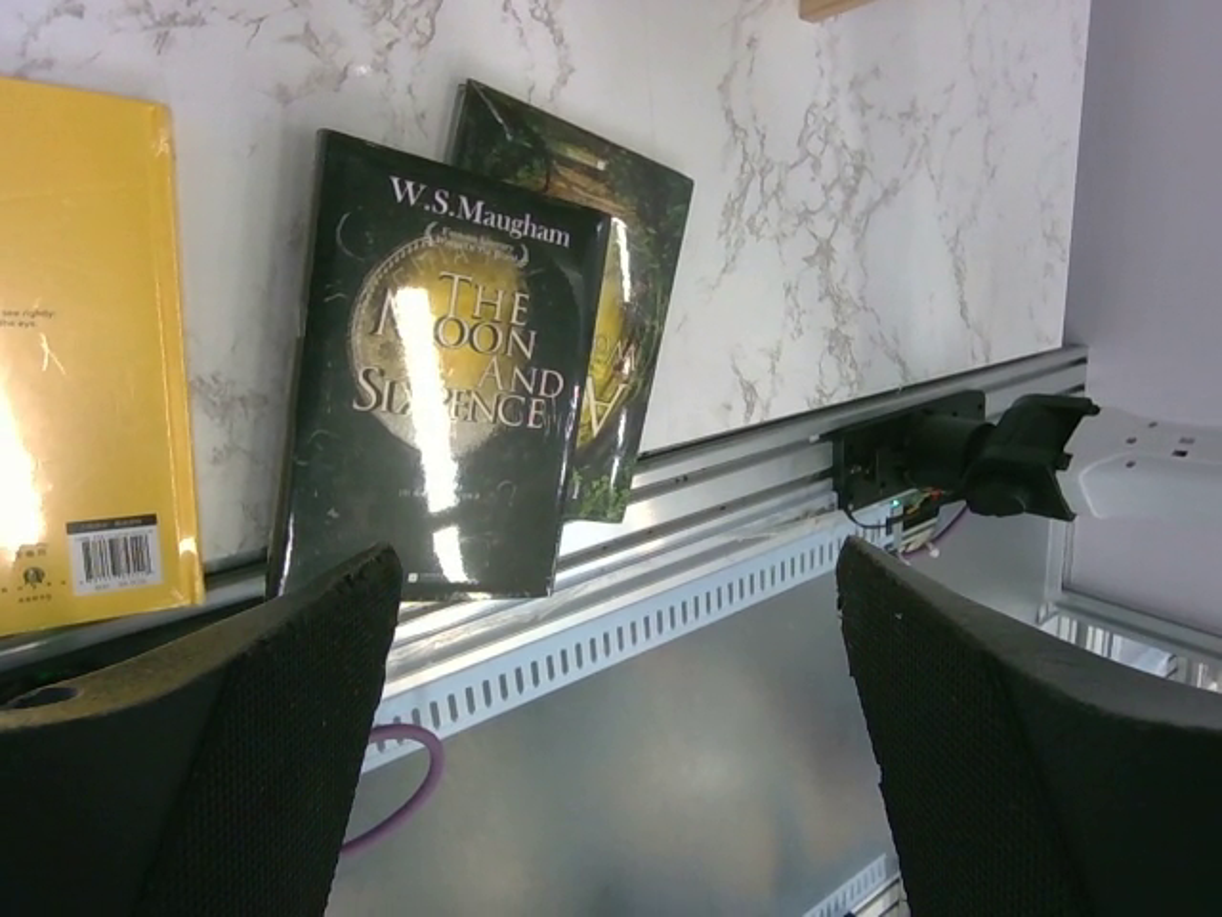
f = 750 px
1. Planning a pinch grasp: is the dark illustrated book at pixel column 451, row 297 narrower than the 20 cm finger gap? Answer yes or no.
yes
